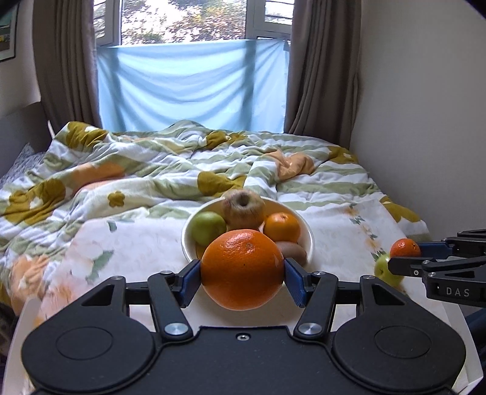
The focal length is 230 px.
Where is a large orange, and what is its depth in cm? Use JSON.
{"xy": [242, 265], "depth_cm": 12.7}
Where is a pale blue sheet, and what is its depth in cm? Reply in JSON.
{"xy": [231, 84], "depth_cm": 131.3}
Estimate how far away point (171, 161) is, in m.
0.885
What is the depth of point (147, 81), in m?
1.223
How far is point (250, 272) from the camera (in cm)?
12.6
